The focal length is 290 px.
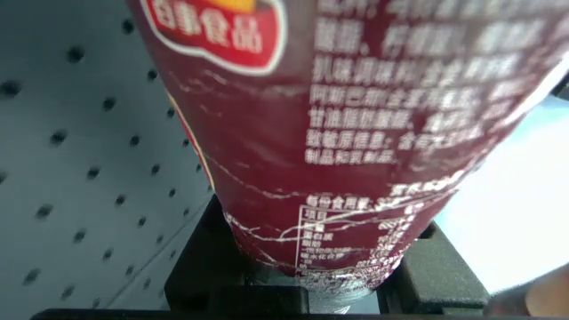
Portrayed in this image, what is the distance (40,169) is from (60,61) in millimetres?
44

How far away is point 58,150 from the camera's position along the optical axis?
11.9 centimetres

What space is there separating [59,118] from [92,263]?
0.084 metres

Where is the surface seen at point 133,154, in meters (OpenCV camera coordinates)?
(-0.078, -0.005, 0.150)

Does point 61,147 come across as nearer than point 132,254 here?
Yes

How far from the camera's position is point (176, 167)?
180 mm

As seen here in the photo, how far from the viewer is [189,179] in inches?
7.65

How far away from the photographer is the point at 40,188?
0.392ft

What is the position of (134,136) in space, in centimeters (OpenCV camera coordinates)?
(-7.6, -1.4, 14.6)

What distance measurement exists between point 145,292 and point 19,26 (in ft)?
0.557

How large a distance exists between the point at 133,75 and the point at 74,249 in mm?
91

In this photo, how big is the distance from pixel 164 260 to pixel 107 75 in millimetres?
134

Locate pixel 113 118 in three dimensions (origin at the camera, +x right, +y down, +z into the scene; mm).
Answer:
(-79, -21, 133)

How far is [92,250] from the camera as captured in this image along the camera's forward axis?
0.152 metres

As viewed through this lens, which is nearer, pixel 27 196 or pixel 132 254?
pixel 27 196

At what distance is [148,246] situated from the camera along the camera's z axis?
0.610 ft

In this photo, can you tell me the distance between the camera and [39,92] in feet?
0.351

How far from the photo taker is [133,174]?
15.5cm

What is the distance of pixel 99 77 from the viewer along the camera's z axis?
0.399 feet

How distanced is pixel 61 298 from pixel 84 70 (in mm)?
117

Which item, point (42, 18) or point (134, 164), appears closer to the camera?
point (42, 18)
